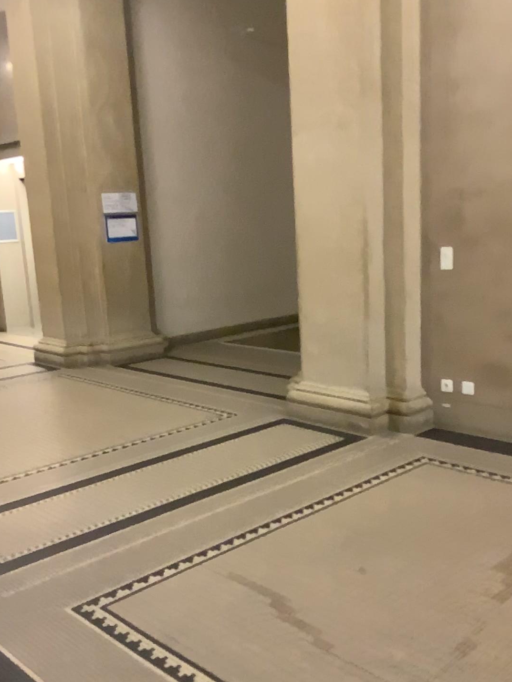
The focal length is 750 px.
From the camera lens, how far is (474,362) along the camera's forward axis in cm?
495

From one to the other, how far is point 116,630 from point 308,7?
12.8 feet

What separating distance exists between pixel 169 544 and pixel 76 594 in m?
0.54

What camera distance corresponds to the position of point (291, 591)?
117 inches

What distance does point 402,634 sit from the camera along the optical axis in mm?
2639

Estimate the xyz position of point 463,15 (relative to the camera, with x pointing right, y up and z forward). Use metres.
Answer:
(1.26, 1.98, 4.61)

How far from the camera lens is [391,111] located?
16.0 ft

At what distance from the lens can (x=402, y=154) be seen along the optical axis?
4.87m

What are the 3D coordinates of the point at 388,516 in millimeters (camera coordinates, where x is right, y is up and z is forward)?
(649, -861, 3671)

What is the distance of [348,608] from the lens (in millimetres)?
2825

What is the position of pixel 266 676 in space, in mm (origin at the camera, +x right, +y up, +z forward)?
(34, -1101, 2441)

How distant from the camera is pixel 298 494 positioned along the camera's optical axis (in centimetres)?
402

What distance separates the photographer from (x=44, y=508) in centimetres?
399

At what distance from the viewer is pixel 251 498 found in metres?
4.00
